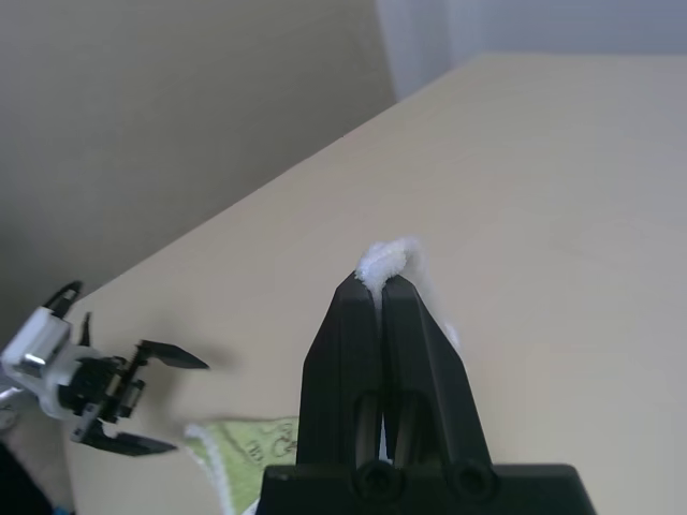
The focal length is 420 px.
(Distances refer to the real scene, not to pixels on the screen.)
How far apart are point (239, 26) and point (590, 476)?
872 millimetres

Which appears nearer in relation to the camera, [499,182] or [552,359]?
[552,359]

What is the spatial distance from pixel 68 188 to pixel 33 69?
0.210m

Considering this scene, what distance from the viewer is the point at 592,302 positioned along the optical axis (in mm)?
367

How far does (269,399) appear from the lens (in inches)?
16.32

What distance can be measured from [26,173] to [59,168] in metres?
0.052

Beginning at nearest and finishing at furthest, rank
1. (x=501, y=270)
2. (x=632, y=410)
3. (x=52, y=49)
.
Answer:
(x=632, y=410) < (x=501, y=270) < (x=52, y=49)

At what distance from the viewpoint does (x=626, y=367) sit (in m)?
0.318

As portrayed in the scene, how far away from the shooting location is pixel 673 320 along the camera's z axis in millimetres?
330

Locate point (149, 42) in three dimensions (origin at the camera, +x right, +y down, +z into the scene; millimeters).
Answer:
(-337, -385, 751)

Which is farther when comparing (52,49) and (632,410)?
(52,49)

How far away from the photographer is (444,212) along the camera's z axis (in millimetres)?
521

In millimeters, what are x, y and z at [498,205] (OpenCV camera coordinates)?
(190, -61, 498)

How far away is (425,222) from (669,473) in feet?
1.076

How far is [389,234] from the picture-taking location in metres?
0.529

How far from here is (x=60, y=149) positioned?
2.502 feet

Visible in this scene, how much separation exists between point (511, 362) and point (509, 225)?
171mm

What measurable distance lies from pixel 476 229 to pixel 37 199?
0.784 metres

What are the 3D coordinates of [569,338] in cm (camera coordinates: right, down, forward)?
(19.4, 6.8, 35.1)

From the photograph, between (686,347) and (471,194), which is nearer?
(686,347)

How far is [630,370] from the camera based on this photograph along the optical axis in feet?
1.032

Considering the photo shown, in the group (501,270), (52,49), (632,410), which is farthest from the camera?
(52,49)

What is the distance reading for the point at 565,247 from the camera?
41.8 cm
